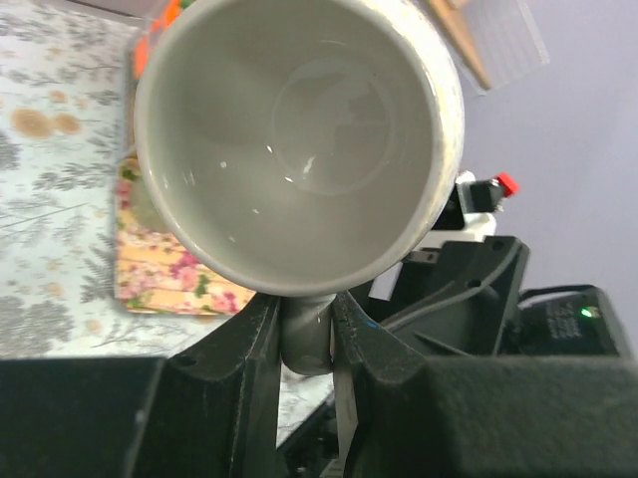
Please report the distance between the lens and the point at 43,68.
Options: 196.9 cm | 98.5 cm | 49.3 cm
49.3 cm
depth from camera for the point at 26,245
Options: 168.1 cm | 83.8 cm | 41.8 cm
41.8 cm
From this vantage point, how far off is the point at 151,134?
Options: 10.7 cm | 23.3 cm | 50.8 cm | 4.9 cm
10.7 cm
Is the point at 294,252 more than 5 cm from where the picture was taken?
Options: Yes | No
Yes
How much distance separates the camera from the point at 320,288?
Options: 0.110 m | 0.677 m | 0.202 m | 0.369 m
0.110 m
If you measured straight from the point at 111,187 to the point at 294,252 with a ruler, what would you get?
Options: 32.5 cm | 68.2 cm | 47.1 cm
47.1 cm
